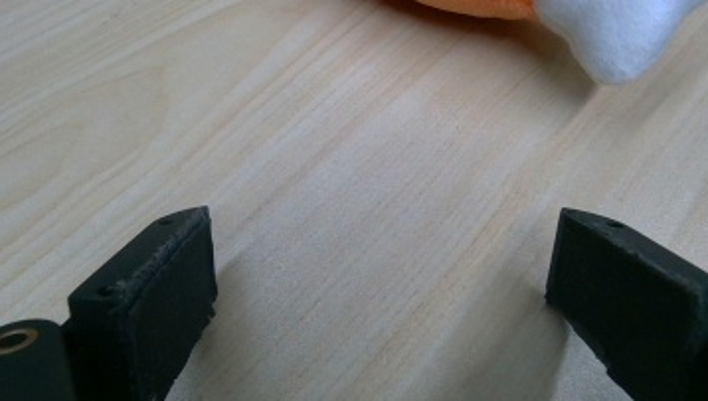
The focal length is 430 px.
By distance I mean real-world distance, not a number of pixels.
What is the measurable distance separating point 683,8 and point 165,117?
0.493 feet

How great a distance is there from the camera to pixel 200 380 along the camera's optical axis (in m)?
0.10

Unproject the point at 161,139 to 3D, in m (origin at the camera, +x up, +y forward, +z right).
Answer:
(0.018, 0.125, -0.057)

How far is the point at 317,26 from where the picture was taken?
0.492 feet

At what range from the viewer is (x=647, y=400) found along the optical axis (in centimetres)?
6.9

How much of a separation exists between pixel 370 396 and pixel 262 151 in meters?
0.07

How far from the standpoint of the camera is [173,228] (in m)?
0.08

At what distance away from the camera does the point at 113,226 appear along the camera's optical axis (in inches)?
4.40

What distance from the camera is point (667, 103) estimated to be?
0.446 ft

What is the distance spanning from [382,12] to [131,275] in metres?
0.13

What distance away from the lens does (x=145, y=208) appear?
11.4cm

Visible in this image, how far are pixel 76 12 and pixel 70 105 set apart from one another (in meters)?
0.04

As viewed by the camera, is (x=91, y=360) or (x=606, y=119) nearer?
(x=91, y=360)

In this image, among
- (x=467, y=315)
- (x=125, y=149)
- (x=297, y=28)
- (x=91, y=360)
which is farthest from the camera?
(x=297, y=28)

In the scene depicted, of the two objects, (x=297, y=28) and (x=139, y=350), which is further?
(x=297, y=28)

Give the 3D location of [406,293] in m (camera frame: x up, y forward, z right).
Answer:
(-0.023, 0.105, 0.013)

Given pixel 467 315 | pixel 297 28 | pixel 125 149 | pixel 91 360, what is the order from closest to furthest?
1. pixel 91 360
2. pixel 467 315
3. pixel 125 149
4. pixel 297 28

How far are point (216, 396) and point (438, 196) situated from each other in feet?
0.24

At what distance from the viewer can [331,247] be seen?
0.362 ft

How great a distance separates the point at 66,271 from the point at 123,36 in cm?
8.5

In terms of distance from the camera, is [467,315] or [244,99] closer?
[467,315]

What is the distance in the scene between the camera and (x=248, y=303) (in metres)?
0.10

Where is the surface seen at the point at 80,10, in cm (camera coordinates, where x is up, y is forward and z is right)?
(6.9, 15.2, -9.9)
